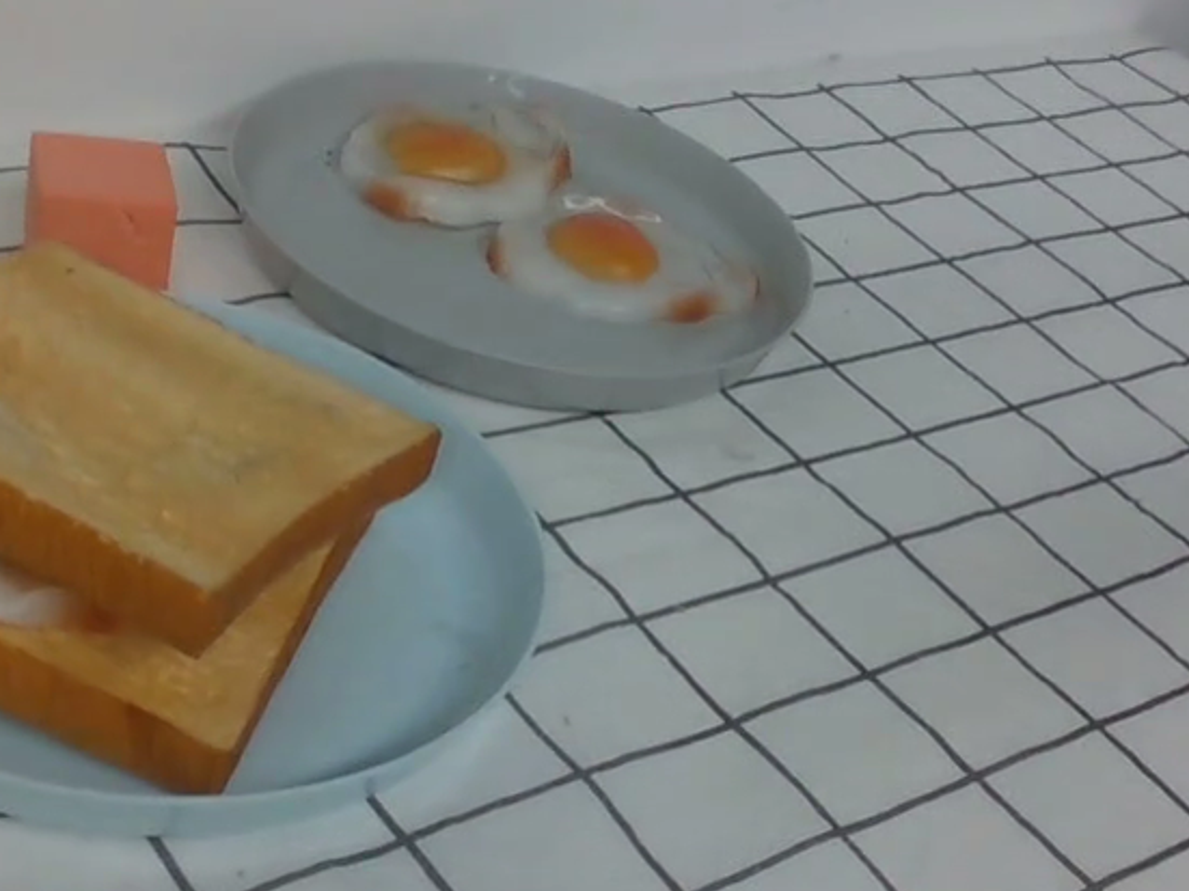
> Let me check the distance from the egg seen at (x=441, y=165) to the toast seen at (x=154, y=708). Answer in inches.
Straight line: 11.7 in.
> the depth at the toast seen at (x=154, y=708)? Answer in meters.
Approximately 0.405 m.
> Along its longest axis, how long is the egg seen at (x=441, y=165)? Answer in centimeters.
About 8.1 cm.
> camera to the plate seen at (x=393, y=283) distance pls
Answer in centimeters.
Its depth is about 61.1 cm.
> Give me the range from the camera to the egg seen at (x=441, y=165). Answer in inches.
25.5 in or so.
